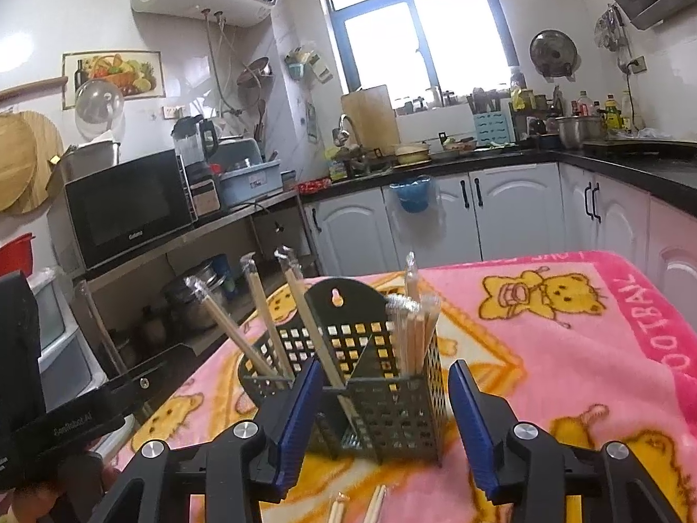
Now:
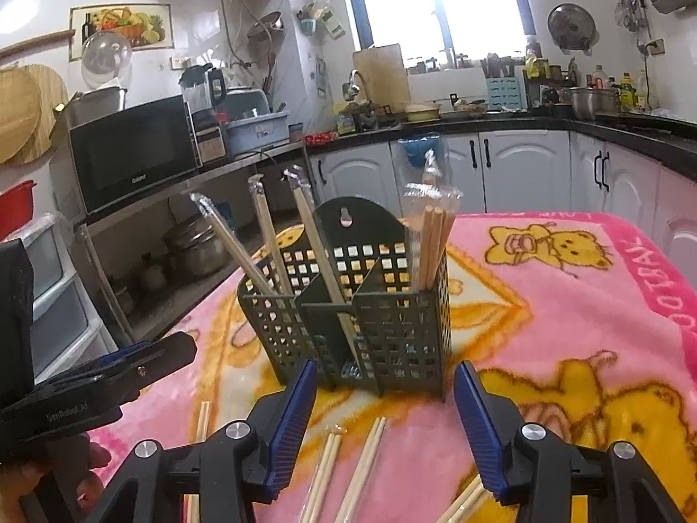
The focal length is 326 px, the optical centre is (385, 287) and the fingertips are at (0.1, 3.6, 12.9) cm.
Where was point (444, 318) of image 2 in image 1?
[438, 383]
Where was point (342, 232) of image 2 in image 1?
[335, 312]
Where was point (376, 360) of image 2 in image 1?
[374, 433]
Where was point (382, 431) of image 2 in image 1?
[383, 497]
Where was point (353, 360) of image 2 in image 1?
[352, 430]
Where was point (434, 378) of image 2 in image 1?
[430, 448]
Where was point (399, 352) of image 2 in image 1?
[395, 427]
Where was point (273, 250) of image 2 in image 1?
[269, 328]
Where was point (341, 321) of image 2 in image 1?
[340, 400]
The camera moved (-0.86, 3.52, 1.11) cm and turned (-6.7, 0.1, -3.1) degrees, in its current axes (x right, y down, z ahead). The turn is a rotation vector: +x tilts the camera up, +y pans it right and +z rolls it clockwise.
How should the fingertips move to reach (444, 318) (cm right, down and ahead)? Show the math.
In image 1: (438, 383)
Lens distortion: too large to triangulate
Depth by eye: about 26.4 cm
Right of the camera = (x - centre x) * depth / focal length = (444 - 385) * 26.4 / 326 = 4.8 cm
Down from the camera = (y - centre y) * depth / focal length = (318 - 287) * 26.4 / 326 = 2.5 cm
Offset = (right, down, depth) - fingertips = (4.8, 2.5, 26.4) - (0.1, 3.6, 12.9) = (4.7, -1.1, 13.5) cm
Would closing now pinch that exact spot? no
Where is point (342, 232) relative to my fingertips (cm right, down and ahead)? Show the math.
In image 1: (335, 312)
Lens distortion: small
With the camera's turn undone = (335, 312) rotated by (6.7, -0.1, 3.1) degrees = (334, 271)
Shift in y = 271 - 232 = 39 px
Pixels from centre = 271 - 287 = -16 px
Depth = (focal length * move down - pixels from centre * move ahead) / shift = (326 * 3.52 - (-16) * 1.11) / 39 = (1147.52 - (-17.76)) / 39 = 1165.28 / 39 = 29.9 cm
Right of the camera = (x - centre x) * depth / focal length = (342 - 385) * 29.9 / 326 = -3.9 cm
Down from the camera = (y - centre y) * depth / focal length = (232 - 287) * 29.9 / 326 = -5.0 cm
Offset = (right, down, depth) - fingertips = (-3.9, -5.0, 29.9) - (0.1, 3.6, 12.9) = (-4.0, -8.6, 17.0) cm
Would closing now pinch that exact spot? no
